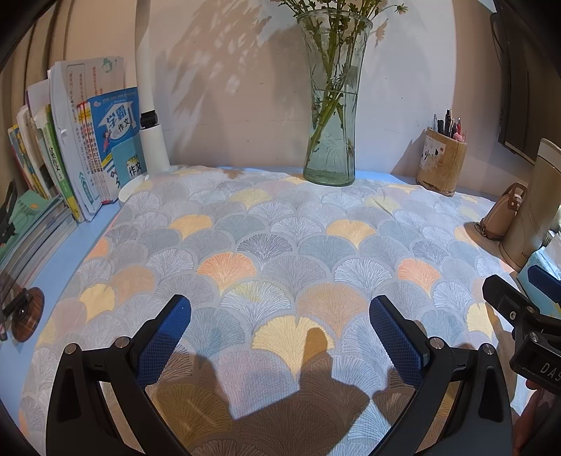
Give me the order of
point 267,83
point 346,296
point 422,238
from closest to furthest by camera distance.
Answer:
point 346,296 → point 422,238 → point 267,83

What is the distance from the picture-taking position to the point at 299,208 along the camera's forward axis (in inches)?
10.77

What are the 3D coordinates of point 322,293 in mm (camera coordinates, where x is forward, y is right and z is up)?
(173, 37, -50)

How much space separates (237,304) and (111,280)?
14.2cm

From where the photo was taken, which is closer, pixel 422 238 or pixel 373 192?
pixel 422 238

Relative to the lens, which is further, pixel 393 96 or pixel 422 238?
pixel 393 96

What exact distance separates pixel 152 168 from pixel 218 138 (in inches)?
5.71

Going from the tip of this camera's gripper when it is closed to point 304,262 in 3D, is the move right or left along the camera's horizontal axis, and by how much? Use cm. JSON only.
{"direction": "right", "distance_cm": 2.5}

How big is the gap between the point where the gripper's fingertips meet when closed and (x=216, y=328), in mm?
61

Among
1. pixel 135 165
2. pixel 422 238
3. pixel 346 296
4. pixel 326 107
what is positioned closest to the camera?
pixel 346 296

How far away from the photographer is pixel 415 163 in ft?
1.262

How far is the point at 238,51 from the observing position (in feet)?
0.915

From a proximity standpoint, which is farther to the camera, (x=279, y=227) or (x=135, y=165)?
(x=135, y=165)

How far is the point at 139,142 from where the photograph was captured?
36.7 centimetres

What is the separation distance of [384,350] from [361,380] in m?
0.030

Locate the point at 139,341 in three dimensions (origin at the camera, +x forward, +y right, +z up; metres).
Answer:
(0.064, -0.055, -0.042)

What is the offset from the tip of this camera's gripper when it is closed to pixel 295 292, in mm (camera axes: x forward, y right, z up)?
(44, 14, -14)

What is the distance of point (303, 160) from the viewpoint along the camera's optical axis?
408 mm

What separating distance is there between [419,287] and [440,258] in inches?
2.54

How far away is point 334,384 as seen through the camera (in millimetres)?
112

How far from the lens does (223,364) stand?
123 millimetres

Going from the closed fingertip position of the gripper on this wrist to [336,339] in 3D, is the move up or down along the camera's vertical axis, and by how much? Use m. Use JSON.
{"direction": "down", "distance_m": 0.042}

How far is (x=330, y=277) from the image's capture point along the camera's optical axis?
186 mm

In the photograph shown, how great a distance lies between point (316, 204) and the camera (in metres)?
0.282

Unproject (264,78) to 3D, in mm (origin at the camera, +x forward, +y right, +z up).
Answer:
(313, -25, 278)

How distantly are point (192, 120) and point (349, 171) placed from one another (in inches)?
12.51

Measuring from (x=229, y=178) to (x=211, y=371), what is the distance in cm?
29.9
